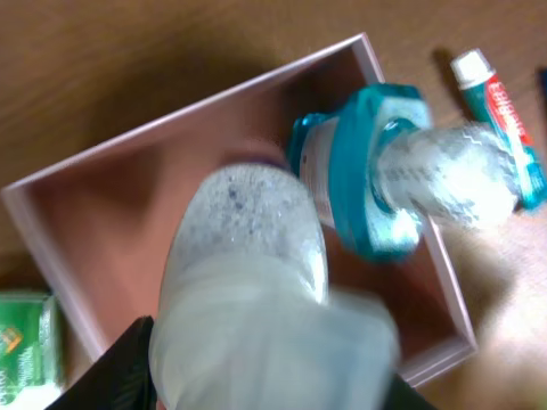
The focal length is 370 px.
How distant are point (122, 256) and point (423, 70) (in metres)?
0.274

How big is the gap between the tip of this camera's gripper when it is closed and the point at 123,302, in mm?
198

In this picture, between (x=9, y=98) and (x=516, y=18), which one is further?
(x=516, y=18)

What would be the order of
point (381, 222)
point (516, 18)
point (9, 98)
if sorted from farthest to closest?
point (516, 18), point (9, 98), point (381, 222)

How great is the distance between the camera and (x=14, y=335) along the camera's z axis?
230 mm

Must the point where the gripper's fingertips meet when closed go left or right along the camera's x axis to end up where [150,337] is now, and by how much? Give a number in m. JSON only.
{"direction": "left", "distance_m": 0.017}

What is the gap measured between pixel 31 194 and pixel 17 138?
10.1 cm

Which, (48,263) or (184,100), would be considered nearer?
(48,263)

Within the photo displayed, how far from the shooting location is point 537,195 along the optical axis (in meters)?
0.322

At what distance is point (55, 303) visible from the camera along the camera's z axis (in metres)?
0.251

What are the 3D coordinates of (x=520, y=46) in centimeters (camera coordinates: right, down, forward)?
(20.1, -13.0, 31.6)

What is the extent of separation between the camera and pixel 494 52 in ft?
1.023

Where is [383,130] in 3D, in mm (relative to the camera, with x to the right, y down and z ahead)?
(44, -30, 153)

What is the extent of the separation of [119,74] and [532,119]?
1.099ft

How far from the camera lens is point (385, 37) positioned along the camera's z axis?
0.958 ft

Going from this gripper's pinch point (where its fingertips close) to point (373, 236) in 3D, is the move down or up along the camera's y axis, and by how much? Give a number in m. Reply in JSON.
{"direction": "up", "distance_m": 0.021}

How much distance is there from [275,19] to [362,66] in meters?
0.108

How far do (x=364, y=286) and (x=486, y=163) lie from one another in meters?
0.206

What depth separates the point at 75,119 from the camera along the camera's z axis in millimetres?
251

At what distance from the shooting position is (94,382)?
0.059 metres

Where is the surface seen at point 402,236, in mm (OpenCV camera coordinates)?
(54, 13, 161)

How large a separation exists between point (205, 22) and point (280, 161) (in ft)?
0.375

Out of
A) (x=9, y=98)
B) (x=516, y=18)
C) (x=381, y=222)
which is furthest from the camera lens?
(x=516, y=18)

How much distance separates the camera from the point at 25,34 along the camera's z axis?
23.9 cm

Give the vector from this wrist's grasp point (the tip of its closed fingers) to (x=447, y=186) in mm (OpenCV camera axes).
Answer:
(60, -40, 21)

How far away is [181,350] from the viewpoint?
0.224 feet

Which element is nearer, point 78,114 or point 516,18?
point 78,114
